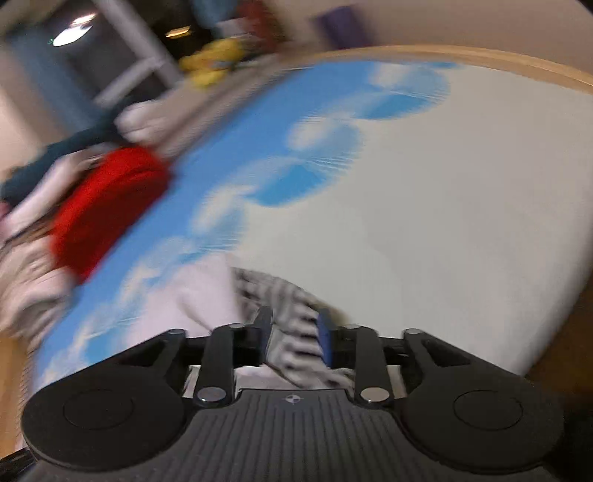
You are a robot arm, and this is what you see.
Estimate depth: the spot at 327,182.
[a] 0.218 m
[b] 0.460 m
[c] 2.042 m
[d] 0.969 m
b
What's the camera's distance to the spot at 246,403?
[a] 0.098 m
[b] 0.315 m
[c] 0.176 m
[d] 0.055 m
d
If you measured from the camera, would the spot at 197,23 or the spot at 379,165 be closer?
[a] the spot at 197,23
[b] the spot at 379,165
b
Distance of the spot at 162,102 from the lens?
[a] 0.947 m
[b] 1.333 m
b
